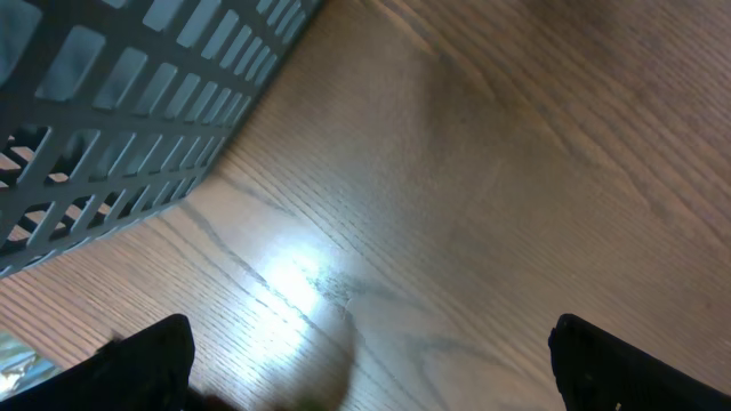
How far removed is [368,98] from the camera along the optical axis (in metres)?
0.317

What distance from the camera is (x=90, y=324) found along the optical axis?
0.357 metres

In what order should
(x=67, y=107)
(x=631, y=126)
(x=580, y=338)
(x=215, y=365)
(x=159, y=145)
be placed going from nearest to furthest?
(x=580, y=338) < (x=67, y=107) < (x=159, y=145) < (x=631, y=126) < (x=215, y=365)

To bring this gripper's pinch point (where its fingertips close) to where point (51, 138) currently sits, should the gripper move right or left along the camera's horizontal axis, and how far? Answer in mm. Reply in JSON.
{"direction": "left", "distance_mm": 108}

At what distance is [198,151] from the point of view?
0.252 m

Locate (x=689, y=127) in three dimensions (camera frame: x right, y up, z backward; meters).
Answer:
(0.265, 0.065, -0.303)

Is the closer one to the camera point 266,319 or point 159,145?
point 159,145

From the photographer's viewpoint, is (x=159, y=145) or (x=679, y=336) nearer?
(x=159, y=145)

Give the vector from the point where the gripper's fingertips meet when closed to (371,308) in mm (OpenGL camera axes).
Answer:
(4, -60, -242)

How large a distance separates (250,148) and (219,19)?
0.165 metres

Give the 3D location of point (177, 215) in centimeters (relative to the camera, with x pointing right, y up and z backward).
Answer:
(-17.5, -0.8, -33.9)

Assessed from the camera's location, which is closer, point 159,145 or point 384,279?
point 159,145

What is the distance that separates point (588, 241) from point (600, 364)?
0.925 ft

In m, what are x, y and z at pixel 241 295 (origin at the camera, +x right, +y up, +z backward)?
(-0.118, -0.083, -0.343)

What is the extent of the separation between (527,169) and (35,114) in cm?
31.2

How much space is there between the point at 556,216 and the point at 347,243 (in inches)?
7.19

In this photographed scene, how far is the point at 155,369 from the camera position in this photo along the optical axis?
0.263 ft

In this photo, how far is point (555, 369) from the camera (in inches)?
3.72

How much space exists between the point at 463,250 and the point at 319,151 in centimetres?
15.3

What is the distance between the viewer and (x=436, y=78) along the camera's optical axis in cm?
31.2

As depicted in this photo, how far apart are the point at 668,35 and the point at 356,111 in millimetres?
260

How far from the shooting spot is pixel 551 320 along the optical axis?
32.8 cm

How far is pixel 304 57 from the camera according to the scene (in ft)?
1.039

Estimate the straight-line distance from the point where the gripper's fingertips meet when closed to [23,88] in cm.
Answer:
11.9

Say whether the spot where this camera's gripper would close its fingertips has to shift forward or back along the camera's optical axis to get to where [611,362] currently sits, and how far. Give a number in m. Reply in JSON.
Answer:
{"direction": "back", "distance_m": 0.023}

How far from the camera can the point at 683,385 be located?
0.060 metres

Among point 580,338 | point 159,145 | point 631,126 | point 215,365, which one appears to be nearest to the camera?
point 580,338
